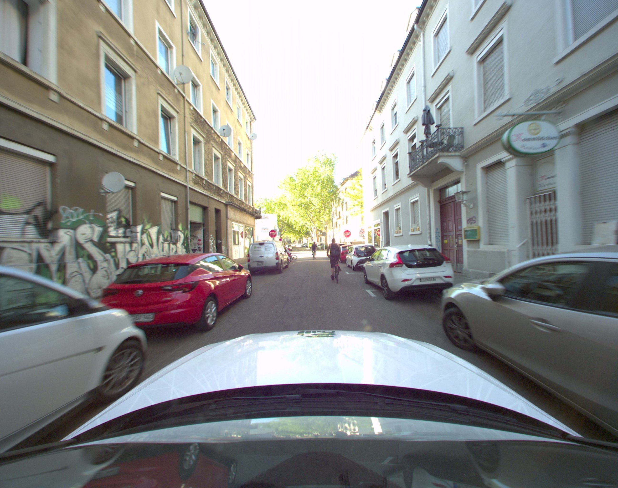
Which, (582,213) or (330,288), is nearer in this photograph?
(582,213)

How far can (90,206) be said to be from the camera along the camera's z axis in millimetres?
6498

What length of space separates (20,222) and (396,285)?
344 inches

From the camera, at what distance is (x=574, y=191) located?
16.8 ft

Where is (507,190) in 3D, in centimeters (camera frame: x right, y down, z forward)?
(559, -148, 665)

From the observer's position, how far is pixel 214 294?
188 inches

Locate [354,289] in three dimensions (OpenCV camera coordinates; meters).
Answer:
(1.36, 1.55, 7.71)

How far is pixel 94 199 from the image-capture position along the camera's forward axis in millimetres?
6593

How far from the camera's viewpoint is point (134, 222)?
26.8 feet

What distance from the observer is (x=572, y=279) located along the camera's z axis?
1.87 m

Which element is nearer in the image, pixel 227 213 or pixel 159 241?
pixel 159 241

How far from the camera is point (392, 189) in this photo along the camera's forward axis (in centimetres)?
1648

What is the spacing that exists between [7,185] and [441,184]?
1328 centimetres

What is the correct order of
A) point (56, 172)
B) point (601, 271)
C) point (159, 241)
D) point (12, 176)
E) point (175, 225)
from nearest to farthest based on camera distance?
point (601, 271), point (12, 176), point (56, 172), point (159, 241), point (175, 225)

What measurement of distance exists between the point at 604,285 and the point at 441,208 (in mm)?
10117

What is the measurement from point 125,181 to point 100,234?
1.69 m

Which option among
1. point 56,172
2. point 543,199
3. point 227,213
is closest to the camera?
point 56,172

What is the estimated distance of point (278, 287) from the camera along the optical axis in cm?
838

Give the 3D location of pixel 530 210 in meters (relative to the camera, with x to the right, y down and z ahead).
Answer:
(5.97, -0.86, 6.37)

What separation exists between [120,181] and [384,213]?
16.8 m

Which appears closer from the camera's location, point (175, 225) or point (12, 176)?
point (12, 176)

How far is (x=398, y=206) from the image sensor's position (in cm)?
1546

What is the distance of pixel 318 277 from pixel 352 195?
21.6 m
